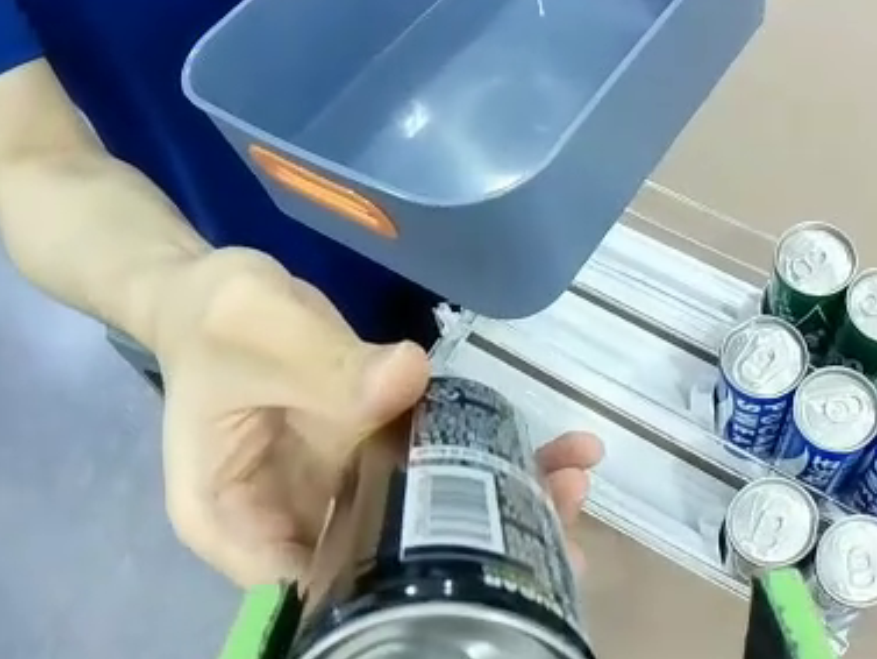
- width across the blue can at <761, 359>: 4 centimeters
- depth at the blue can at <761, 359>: 48 centimeters
